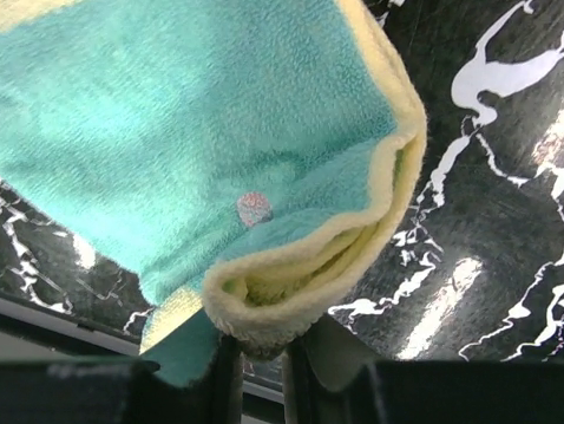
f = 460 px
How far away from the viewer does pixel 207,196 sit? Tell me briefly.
Maybe 0.136 meters.
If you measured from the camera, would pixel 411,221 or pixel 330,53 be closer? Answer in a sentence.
Pixel 330,53 is nearer.
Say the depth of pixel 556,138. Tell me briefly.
Looks like 0.128 meters.
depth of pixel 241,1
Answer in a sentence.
It's roughly 0.109 meters from the lens.
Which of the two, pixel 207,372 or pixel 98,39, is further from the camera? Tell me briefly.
Looks like pixel 98,39.
